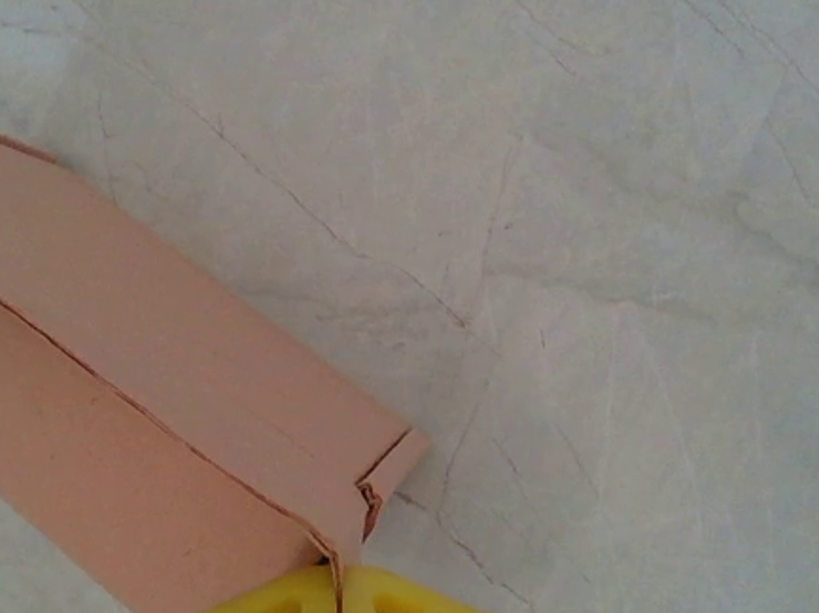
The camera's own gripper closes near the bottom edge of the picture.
[request] left/right distance from the fingertips to the paper box at (110, 367)
[reply] I'd say 3.2 centimetres to the left.
[request] Vertical misalignment, gripper frame, to the paper box at (110, 367): how much and which way?
[reply] Just 2.1 centimetres up.
[request] Is the paper box at (110, 367) beyond where the jaws end up after a 5 centimetres advance along their pointing direction? Answer yes or no.
[reply] no
